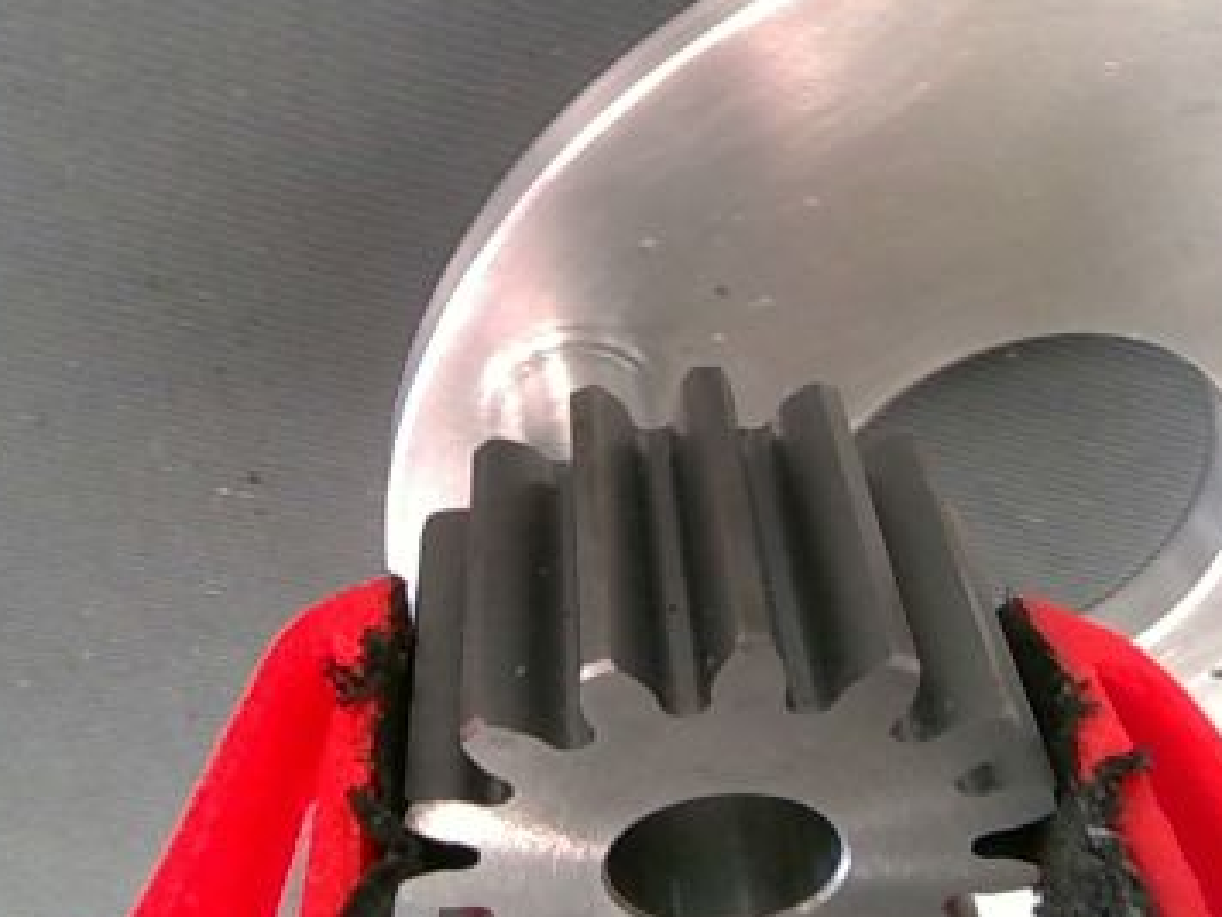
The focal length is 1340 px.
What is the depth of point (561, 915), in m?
0.085
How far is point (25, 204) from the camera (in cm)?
12.2
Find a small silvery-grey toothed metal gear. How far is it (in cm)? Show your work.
Position in the image: (729, 733)
Endpoints: (413, 706), (1017, 688)
Apparent span = √((1017 − 413)² + (706 − 688)²) = 604 px
Physical span ≈ 3.6 cm
Distance from the camera = focal length × physical span ÷ apparent span = 1340 × 3.6 ÷ 604 = 8.0 cm
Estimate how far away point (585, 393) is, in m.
0.095
